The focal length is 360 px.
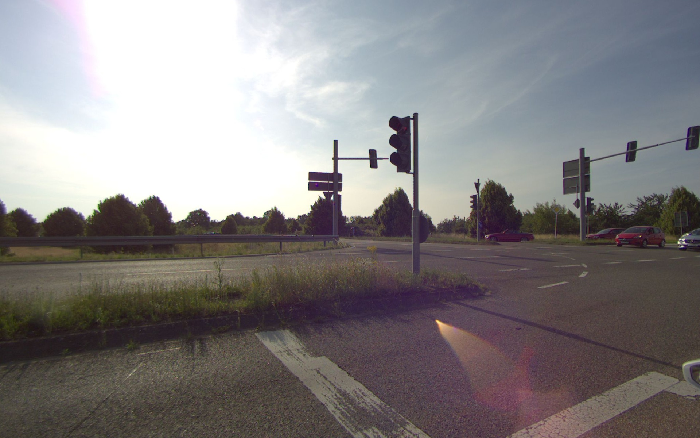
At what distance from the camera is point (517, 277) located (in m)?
9.51

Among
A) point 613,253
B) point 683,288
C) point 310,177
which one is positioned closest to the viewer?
point 683,288

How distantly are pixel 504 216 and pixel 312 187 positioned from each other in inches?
1153

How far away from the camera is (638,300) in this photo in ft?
22.8

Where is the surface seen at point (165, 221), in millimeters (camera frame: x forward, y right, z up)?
(54274, -28295, 23)

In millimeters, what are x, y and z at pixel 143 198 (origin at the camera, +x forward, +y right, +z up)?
(54039, -31569, 3371)

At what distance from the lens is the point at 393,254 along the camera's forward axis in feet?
49.9

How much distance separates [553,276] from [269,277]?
7.67 metres

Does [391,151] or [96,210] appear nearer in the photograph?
[391,151]

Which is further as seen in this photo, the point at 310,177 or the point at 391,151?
the point at 310,177

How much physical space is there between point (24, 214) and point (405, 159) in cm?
9887

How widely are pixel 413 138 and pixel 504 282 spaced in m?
4.04

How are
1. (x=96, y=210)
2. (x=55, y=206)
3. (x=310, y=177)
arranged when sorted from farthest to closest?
(x=55, y=206)
(x=96, y=210)
(x=310, y=177)

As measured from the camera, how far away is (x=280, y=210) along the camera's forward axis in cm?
7709

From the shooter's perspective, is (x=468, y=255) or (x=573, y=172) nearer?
(x=468, y=255)

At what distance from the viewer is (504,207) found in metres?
44.9

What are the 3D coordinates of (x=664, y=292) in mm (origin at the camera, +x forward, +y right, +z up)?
(7963, 6905, -1500)

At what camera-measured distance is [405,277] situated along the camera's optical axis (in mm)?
7087

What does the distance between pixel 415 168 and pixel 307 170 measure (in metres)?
18.7

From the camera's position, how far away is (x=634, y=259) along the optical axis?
14.7m

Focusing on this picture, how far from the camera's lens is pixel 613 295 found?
741 centimetres

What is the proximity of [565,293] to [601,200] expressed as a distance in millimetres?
76777

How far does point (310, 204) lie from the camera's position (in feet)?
217
